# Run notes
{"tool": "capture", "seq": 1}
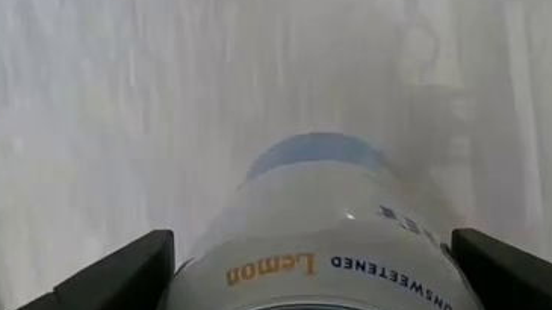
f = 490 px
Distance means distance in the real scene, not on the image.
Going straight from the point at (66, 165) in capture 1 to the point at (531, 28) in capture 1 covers 21 centimetres.
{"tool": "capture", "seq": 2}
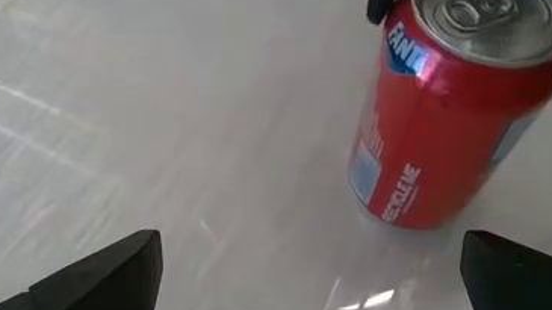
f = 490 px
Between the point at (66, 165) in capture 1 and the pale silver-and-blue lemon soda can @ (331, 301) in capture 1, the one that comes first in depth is the pale silver-and-blue lemon soda can @ (331, 301) in capture 1.
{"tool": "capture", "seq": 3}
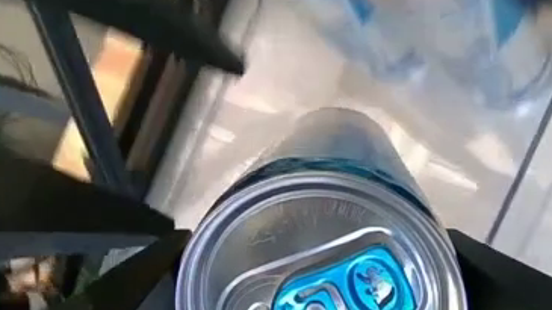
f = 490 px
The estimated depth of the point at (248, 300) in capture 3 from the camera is 9 centimetres.
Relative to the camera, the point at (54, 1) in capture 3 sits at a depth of 12 centimetres.
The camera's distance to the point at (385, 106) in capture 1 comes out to 21 centimetres.
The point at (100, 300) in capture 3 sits 7 centimetres from the camera.
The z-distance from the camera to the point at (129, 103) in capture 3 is 47 centimetres.
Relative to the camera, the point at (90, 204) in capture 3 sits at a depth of 17 centimetres.
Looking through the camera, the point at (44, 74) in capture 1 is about 23 centimetres away.
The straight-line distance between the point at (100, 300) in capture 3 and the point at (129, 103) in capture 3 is 42 centimetres.
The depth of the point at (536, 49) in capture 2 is 15 centimetres.
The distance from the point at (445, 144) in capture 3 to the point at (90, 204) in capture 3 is 20 centimetres.
